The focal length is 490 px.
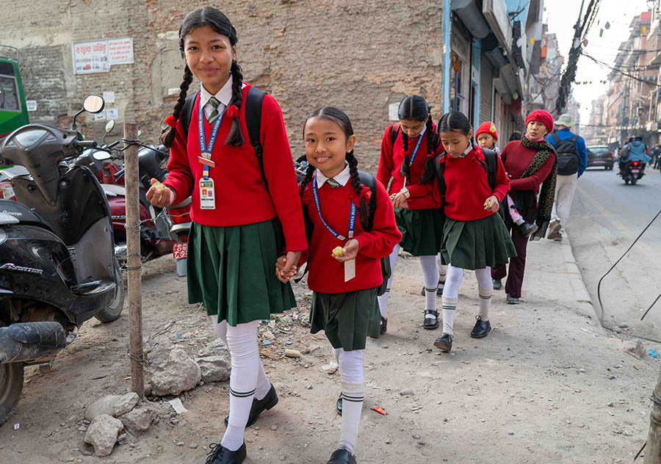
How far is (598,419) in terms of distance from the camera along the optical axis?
2.67m

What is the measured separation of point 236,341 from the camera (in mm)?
2145

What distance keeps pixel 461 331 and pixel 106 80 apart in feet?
31.7

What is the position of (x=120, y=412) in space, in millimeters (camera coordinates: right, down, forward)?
(-1060, 912, 2498)

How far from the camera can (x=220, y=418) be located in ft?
8.81

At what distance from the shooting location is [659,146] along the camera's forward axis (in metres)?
33.6

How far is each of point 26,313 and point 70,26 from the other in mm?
10124

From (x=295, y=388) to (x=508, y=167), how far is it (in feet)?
10.1

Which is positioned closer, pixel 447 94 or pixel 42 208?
pixel 42 208

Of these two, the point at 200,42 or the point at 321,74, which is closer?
the point at 200,42

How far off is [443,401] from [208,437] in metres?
1.37

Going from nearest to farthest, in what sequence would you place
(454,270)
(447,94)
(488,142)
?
(454,270), (488,142), (447,94)

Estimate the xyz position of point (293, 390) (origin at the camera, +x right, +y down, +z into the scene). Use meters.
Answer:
(-0.23, 0.99, 3.06)

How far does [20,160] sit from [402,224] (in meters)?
2.59

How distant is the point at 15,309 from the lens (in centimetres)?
258

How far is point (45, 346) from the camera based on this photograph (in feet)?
7.75

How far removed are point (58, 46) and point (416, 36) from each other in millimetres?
7875

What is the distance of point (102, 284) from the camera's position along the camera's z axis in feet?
11.1

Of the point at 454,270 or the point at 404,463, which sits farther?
the point at 454,270

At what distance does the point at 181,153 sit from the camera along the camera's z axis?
224 centimetres

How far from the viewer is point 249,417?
8.43 ft

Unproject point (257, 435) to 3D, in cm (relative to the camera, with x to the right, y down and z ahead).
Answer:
(-37, 104, 253)

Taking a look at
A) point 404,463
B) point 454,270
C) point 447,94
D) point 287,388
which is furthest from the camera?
point 447,94
